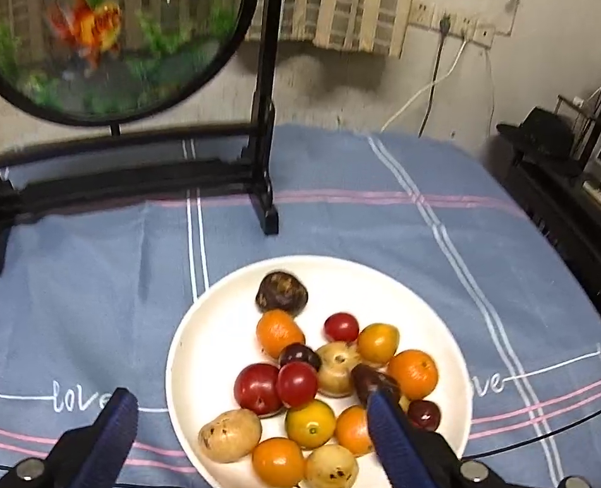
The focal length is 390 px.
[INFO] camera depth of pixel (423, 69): 1098 mm.
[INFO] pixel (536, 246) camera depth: 528 mm.
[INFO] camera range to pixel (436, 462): 78 mm.
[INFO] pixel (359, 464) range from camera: 264 mm.
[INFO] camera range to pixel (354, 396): 308 mm.
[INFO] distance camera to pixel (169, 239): 425 mm.
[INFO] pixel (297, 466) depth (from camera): 231 mm.
